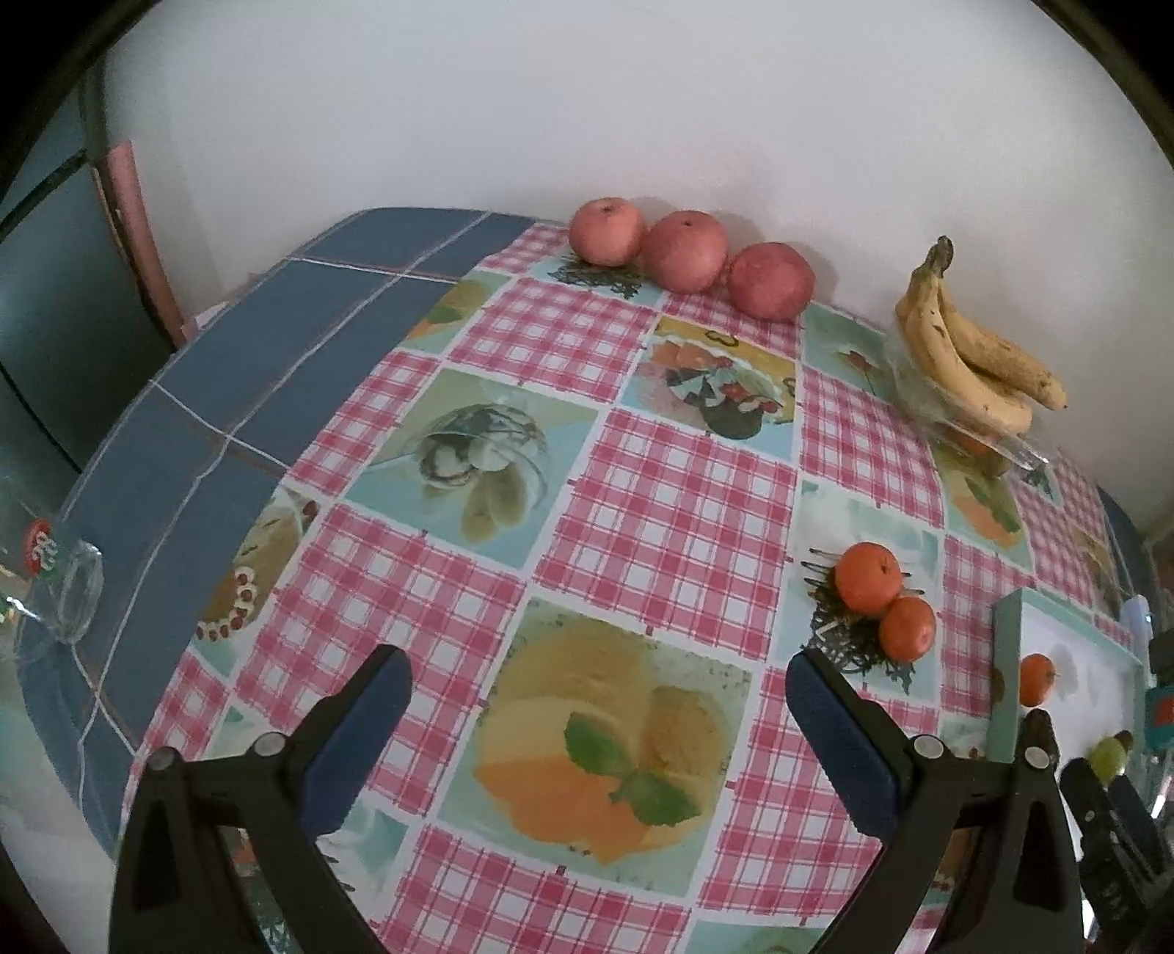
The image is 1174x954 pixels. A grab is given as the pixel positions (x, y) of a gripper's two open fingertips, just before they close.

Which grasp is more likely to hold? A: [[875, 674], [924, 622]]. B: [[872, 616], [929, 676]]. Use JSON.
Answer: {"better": "A", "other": "finger_hits_object"}

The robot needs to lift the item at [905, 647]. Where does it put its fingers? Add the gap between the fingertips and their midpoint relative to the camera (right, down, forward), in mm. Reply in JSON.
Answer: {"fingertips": [[844, 650], [905, 579]], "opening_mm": 70, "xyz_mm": [155, 53, 208]}

